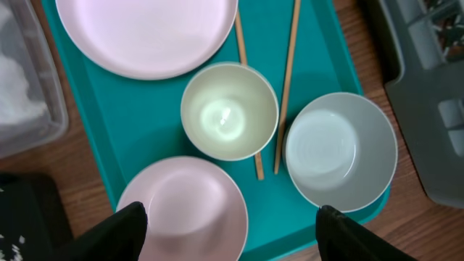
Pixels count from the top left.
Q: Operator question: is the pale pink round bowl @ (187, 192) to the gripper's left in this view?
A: Yep.
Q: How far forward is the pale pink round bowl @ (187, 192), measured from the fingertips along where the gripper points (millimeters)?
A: 131 mm.
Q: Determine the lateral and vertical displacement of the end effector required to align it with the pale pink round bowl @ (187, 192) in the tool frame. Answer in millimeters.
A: Left 49 mm / down 102 mm.
